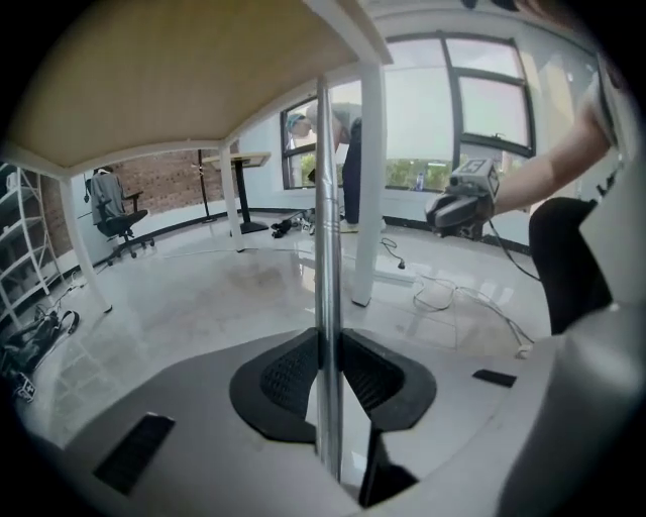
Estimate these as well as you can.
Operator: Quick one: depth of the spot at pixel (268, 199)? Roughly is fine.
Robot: 2.68 m
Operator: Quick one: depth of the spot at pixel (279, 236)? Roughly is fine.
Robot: 1.20 m
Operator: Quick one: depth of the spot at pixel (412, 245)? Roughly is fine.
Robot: 1.01 m
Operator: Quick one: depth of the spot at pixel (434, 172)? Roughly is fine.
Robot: 1.37 m
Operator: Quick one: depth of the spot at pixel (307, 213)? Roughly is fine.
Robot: 1.56 m
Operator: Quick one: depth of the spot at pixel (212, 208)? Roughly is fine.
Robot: 2.54 m
